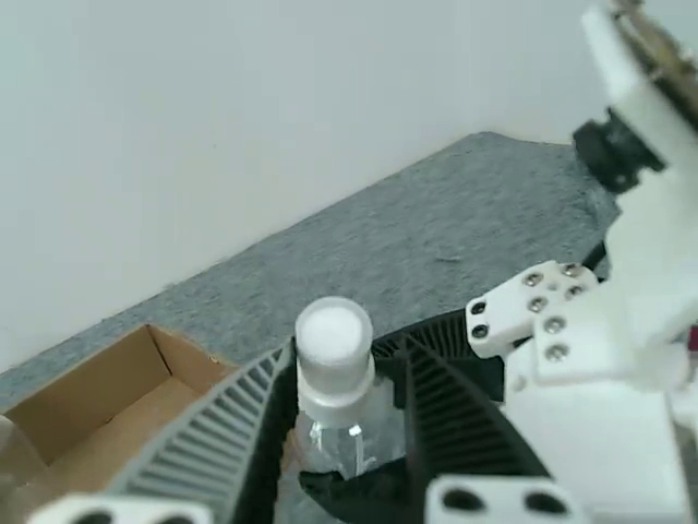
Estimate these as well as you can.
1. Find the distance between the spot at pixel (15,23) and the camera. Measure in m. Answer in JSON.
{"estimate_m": 0.374}
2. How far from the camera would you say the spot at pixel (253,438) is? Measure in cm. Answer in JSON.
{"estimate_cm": 8.9}
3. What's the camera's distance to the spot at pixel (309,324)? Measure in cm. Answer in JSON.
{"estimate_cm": 12.4}
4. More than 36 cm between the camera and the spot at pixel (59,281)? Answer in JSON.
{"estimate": true}
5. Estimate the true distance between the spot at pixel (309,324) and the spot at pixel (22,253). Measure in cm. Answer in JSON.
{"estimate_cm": 40.1}
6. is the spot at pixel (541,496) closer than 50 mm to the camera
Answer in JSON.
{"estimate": false}
